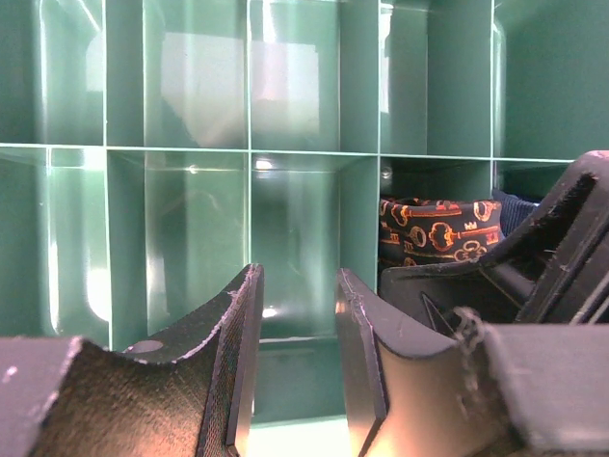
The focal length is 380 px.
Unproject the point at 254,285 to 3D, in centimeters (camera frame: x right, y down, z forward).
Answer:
(-1.6, 1.9, 12.3)

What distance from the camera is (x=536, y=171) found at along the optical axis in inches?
8.52

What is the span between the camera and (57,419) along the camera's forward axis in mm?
31

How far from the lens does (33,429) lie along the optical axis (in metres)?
0.029

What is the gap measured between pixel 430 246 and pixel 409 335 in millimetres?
91

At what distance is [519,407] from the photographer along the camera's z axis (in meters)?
0.031

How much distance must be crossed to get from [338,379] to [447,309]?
76mm

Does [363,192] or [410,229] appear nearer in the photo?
[410,229]

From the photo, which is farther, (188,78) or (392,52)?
(392,52)

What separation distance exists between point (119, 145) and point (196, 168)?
0.054 metres

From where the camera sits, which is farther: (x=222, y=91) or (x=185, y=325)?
(x=222, y=91)

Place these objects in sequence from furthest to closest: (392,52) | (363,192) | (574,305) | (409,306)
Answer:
(392,52)
(363,192)
(409,306)
(574,305)

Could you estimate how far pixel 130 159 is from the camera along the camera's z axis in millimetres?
186

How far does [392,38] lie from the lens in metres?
0.241

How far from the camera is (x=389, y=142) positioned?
0.243m

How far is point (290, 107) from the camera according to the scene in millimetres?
232

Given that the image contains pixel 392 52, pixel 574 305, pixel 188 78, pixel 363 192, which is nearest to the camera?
pixel 574 305

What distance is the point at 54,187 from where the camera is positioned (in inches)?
8.34

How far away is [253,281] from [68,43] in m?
0.185

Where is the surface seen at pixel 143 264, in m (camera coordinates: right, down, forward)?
(-0.093, 0.021, 0.217)

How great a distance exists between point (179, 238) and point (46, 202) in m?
0.075

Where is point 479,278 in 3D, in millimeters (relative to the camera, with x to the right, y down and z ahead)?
(56, 16, 120)

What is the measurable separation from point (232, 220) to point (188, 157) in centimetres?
5.6
